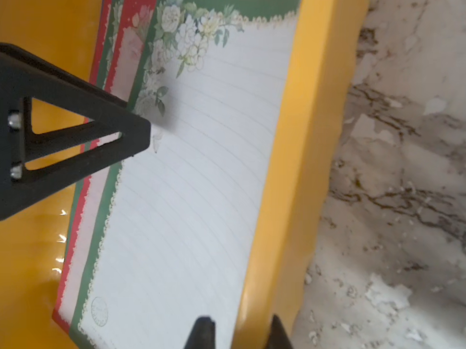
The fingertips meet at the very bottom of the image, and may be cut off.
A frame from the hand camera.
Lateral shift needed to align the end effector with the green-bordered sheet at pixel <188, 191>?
Left 2.3 cm.
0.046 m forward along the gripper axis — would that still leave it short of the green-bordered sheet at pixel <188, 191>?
Yep.
